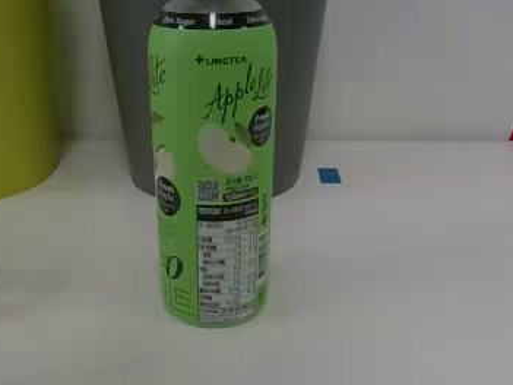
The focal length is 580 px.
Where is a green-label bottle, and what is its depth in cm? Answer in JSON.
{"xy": [212, 65], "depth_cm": 26.0}
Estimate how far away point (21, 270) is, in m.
0.39
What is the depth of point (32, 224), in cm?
45.1
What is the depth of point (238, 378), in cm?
29.8
